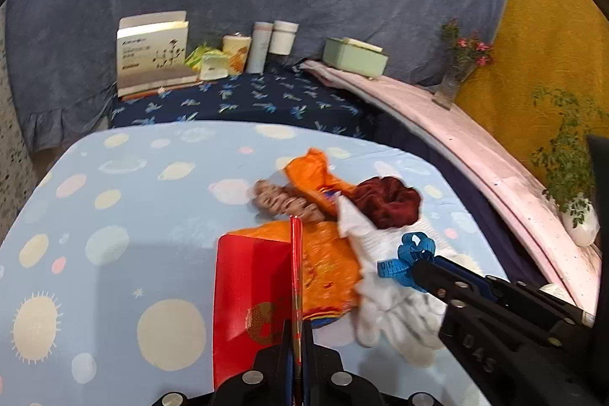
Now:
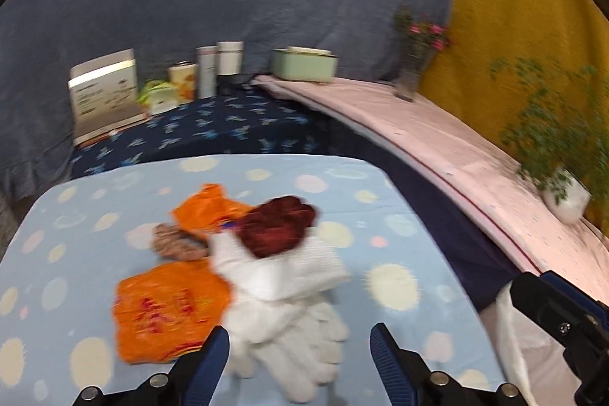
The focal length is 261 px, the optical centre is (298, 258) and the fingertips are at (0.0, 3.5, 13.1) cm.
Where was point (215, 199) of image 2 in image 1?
[320, 165]
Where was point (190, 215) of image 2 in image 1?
[300, 176]
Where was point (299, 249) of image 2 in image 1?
[415, 226]
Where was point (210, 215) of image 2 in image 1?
[315, 181]
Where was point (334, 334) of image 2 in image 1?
[435, 307]
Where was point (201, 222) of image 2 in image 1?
[309, 185]
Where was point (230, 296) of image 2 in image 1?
[358, 263]
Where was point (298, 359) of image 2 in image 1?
[412, 328]
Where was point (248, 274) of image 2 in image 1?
[375, 242]
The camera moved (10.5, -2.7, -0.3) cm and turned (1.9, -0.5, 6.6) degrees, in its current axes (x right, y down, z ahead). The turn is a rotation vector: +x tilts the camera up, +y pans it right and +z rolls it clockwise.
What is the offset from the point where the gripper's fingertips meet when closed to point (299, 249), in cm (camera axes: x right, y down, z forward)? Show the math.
Match in image 1: (415, 226)
Lens distortion: small
Corrected for the turn = (415, 226) rotated by (-1.9, 0.5, -6.6) degrees = (413, 221)
Disparity in x = 413 − 299 = 114 px
Pixels from centre = 413 − 298 = 115 px
Depth = (focal length × move right − pixels from centre × move ahead) / disparity = (261 × 10.5 − 115 × (-0.3)) / 114 = (2740.5 − (-34.5)) / 114 = 2775 / 114 = 24.3 cm
Right of the camera = (x − centre x) × depth / focal length = (299 − 298) × 24.3 / 261 = 0.1 cm
Down from the camera = (y − centre y) × depth / focal length = (249 − 258) × 24.3 / 261 = -0.8 cm
From the fingertips = (right, down, depth) − fingertips = (0.1, -0.8, 24.3) − (0.0, 3.5, 13.1) = (0.1, -4.3, 11.2) cm
Between the fingers? no
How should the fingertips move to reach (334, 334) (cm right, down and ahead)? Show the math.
Match in image 1: (435, 307)
Lens distortion: too large to triangulate
Depth by eye ≈ 22.1 cm
Right of the camera ≈ 3.2 cm
Down from the camera ≈ 6.7 cm
From the fingertips = (right, down, depth) − fingertips = (3.2, 6.7, 22.1) − (0.0, 3.5, 13.1) = (3.2, 3.2, 9.0) cm
Between the fingers? no
